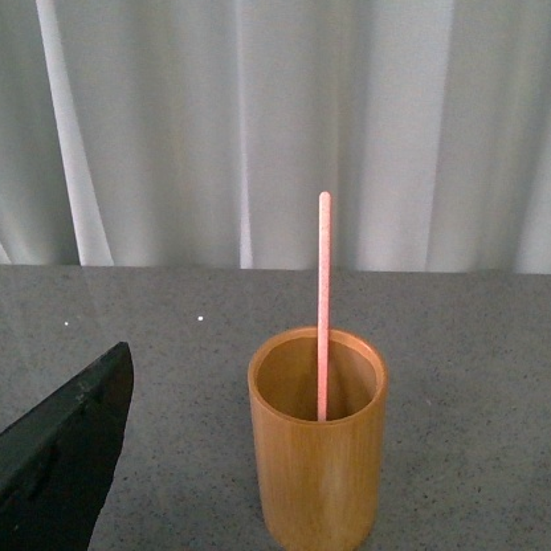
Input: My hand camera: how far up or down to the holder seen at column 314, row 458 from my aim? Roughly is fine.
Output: 18 cm down
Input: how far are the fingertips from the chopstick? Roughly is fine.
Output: 24 cm
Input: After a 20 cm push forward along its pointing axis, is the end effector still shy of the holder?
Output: no
